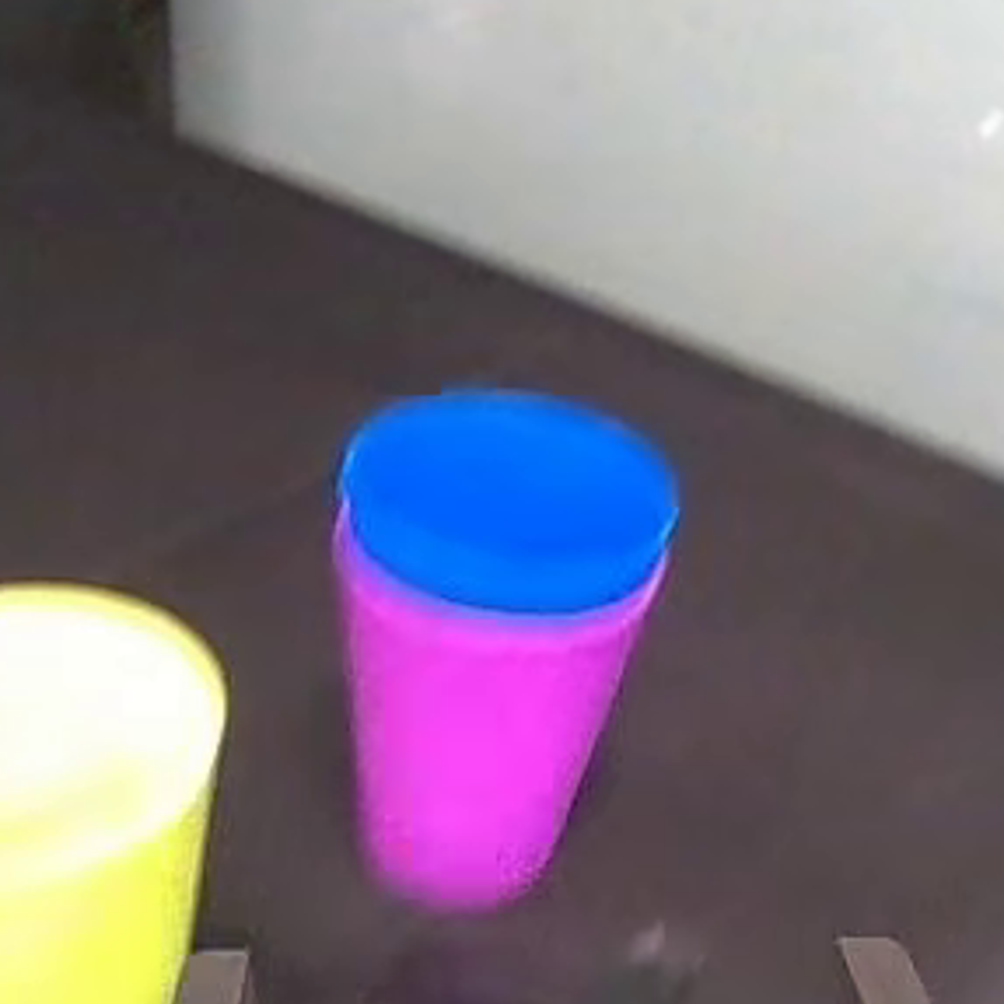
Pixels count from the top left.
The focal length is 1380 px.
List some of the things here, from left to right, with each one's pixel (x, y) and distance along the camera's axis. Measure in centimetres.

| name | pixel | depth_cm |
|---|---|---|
| blue cup | [470, 498] | 27.0 |
| magenta cup | [477, 732] | 26.1 |

